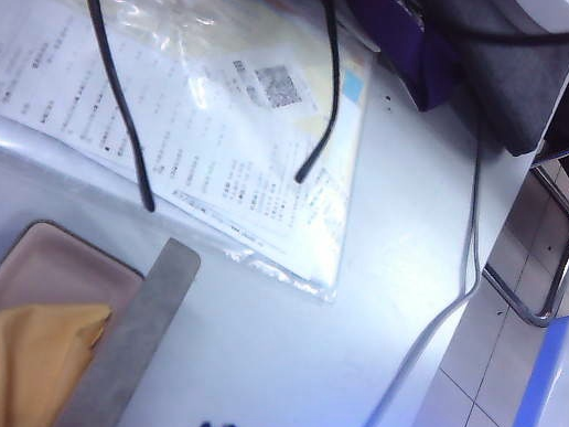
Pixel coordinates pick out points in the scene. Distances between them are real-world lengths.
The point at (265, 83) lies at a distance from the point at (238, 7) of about 5.9cm.
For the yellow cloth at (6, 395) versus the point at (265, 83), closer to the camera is the yellow cloth at (6, 395).
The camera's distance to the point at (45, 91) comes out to 26.6cm.
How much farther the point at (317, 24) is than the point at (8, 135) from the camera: 14.2cm.
